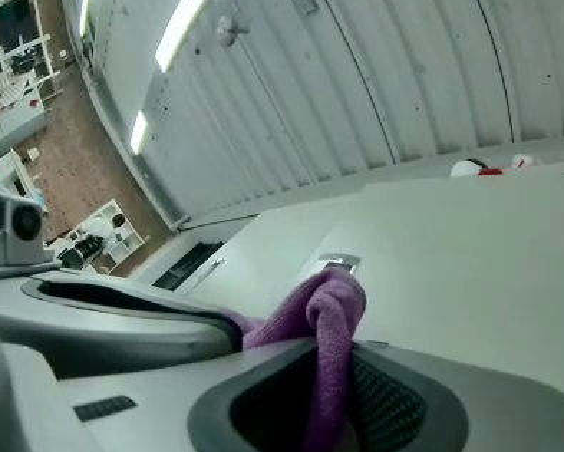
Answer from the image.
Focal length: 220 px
Q1. Which is further off, the spot at pixel (x=337, y=319) or the spot at pixel (x=452, y=214)?
A1. The spot at pixel (x=452, y=214).

Q2. the depth at the spot at pixel (x=484, y=312)?
A2. Approximately 8.1 cm.

Q3. Which of the two, the spot at pixel (x=385, y=172) or the spot at pixel (x=241, y=162), is further from the camera?
A3. The spot at pixel (x=241, y=162).

Q4. What's the depth to the spot at pixel (x=447, y=314)?
A4. Approximately 9.3 cm.

Q5. Estimate how far from the lens the spot at pixel (x=455, y=279) is.
A5. Approximately 10.7 cm.

Q6. Tell me how far it is between the spot at pixel (x=484, y=312) and the spot at pixel (x=337, y=319).
A6. Approximately 8.5 cm.

Q7. what's the real distance the spot at pixel (x=452, y=214) to the spot at pixel (x=455, y=279)
A7. Approximately 8.3 cm.

Q8. Please estimate how far the spot at pixel (x=385, y=172) lies from the spot at pixel (x=241, y=162).
A8. Approximately 149.7 cm.

